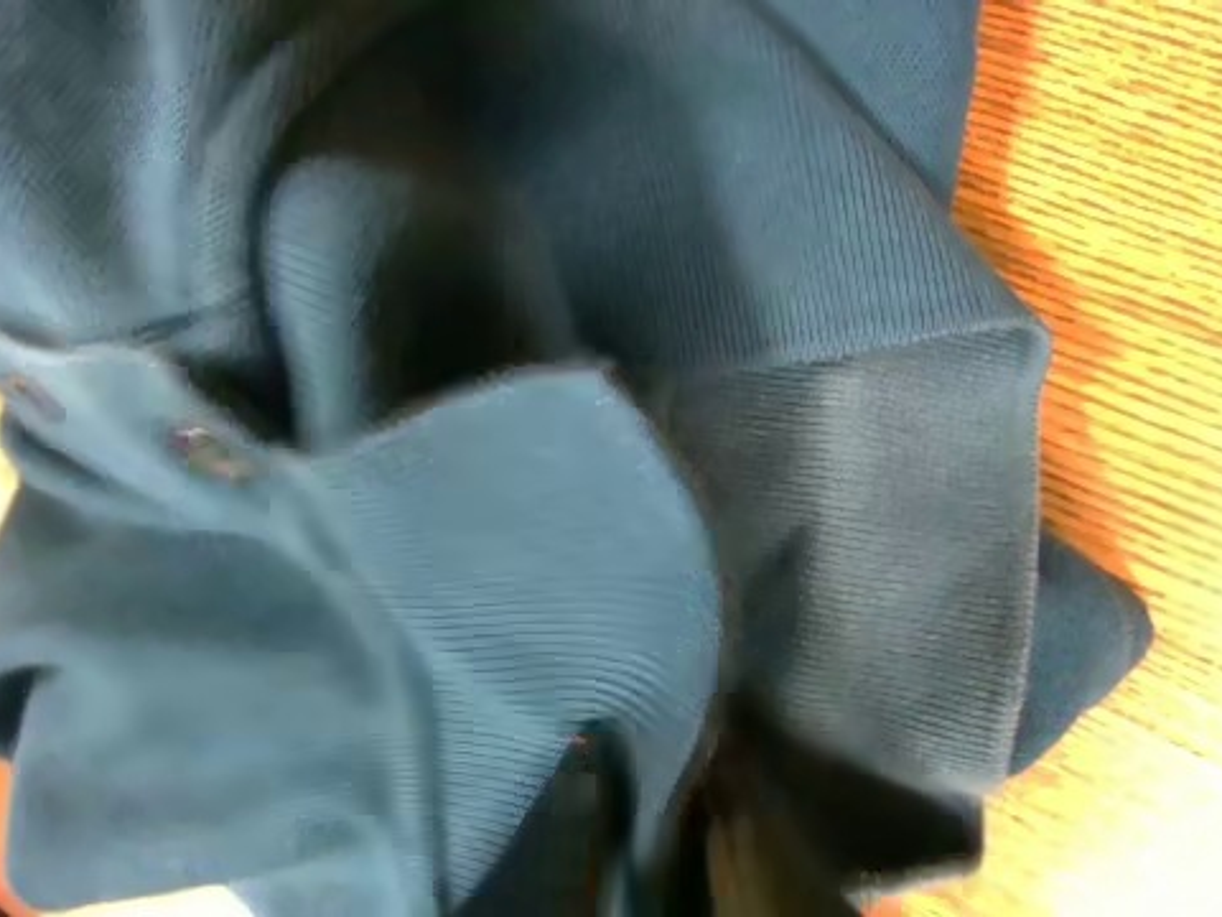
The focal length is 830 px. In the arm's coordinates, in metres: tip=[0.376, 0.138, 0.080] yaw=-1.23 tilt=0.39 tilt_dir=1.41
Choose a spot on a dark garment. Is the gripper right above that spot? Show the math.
Dark garment: at (477, 306)
Going straight down, the gripper lands at: (759, 612)
Gap right in the image ≈ -0.046 m
Gap up in the image ≈ 0.047 m
Image right, in the arm's axes = (cos(yaw), sin(yaw)) = (cos(-1.23), sin(-1.23)) = (0.334, -0.942)
Image up, in the arm's axes = (-sin(yaw), cos(yaw)) = (0.942, 0.334)
Move = gap right × image right + gap up × image up = -0.046 × (0.334, -0.942) + 0.047 × (0.942, 0.334) = (0.029, 0.059) m
Goal = tip + move = (0.376, 0.138) + (0.029, 0.059) = (0.405, 0.197) m
Distance to move = √(0.029² + 0.059²) = 0.066 m
Lined up (within 0.02 m)? 0.066 ≥ 0.02, so no
